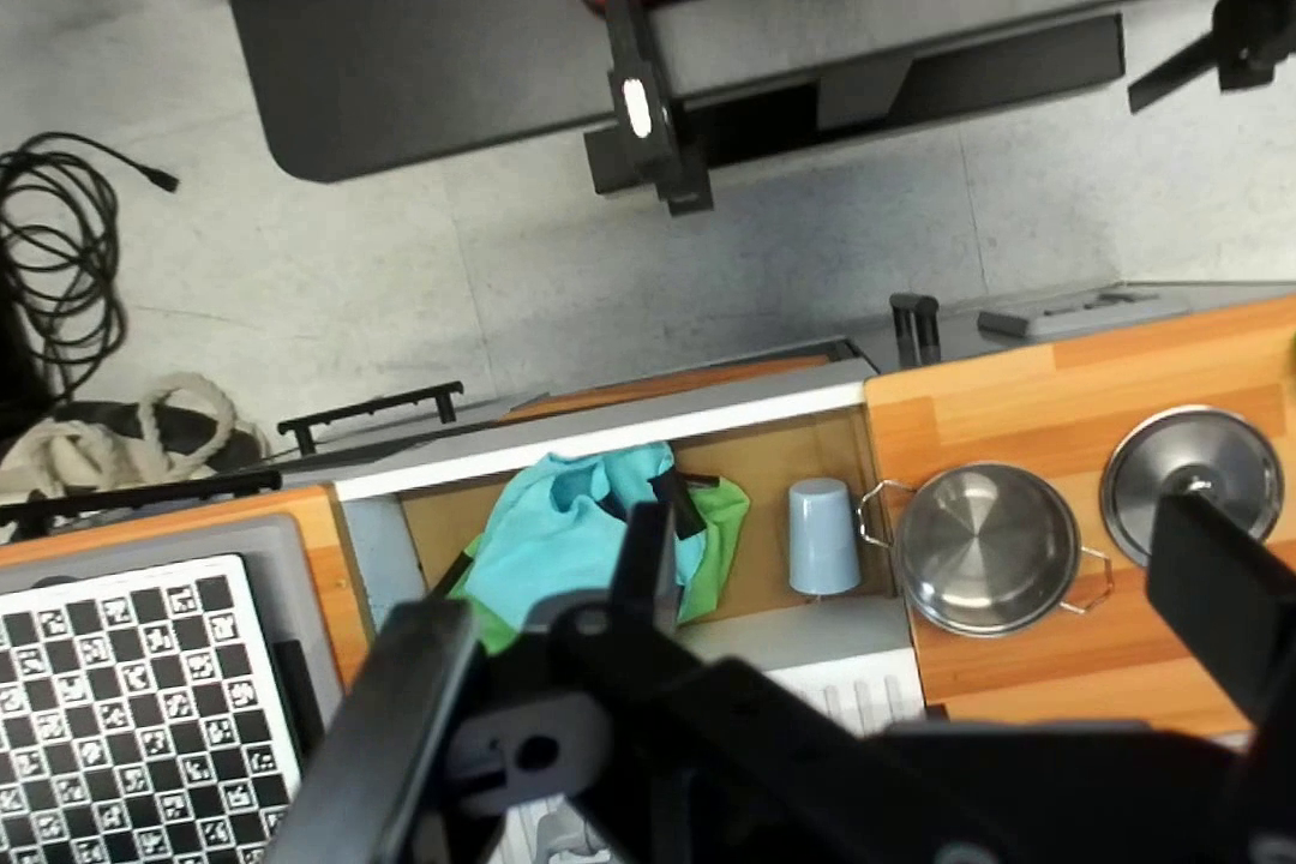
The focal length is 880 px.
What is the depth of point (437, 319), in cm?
111.8
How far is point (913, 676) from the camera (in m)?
0.513
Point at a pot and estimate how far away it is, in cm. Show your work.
Pixel: (989, 550)
Endpoints: (969, 464), (1001, 635)
Apparent span = sqrt((1001 - 969)^2 + (635 - 464)^2) = 174 px
Real span: about 9.5 cm
Distance = focal length * real span / apparent span = 880 * 9.5 / 174 = 48.0 cm
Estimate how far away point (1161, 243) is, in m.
1.003
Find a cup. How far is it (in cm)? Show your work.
Pixel: (823, 553)
Endpoints: (822, 478), (825, 595)
Apparent span = sqrt((825 - 822)^2 + (595 - 478)^2) = 117 px
Real span: about 7.6 cm
Distance = focal length * real span / apparent span = 880 * 7.6 / 117 = 57.2 cm
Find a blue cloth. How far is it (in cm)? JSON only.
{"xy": [552, 538], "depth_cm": 57.7}
